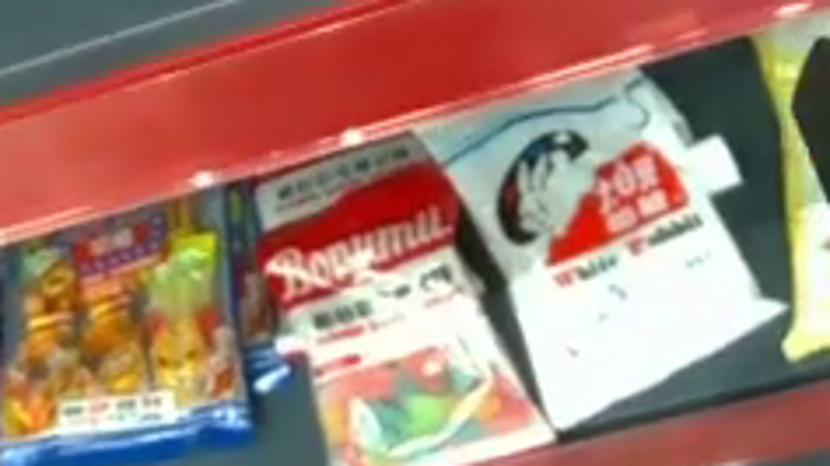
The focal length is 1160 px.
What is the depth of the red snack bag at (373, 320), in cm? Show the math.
Real size ≈ 10.7 cm
Edge pixels: (293, 346), (474, 289)
Size in the image = √((474 − 293)² + (346 − 289)²) = 190 px
Depth = focal length × real size ÷ size in the image = 1160 × 10.7 ÷ 190 = 65.3 cm
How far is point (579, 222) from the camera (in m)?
0.639
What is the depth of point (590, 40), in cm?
29.7
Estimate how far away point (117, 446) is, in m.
0.672
